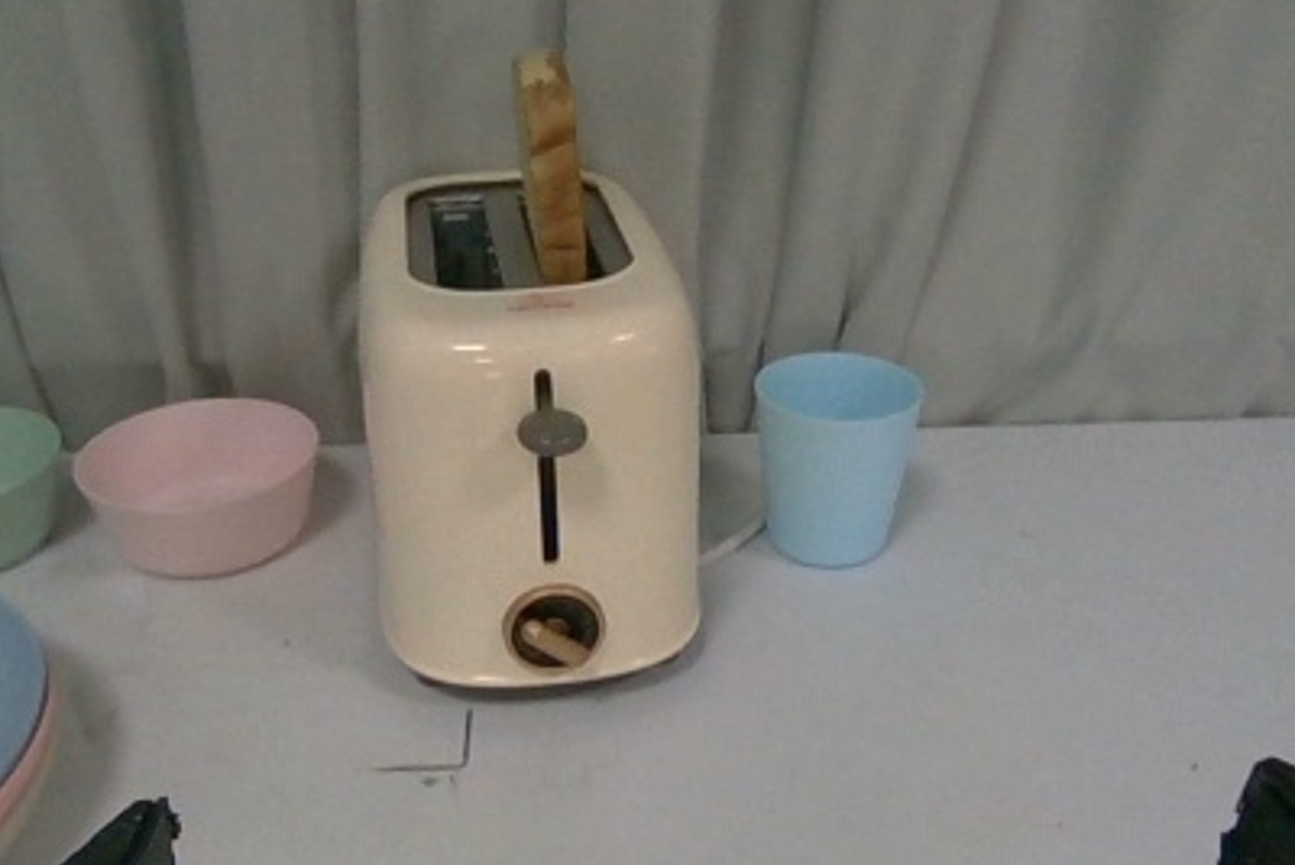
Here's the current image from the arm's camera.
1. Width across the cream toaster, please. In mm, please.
126 mm
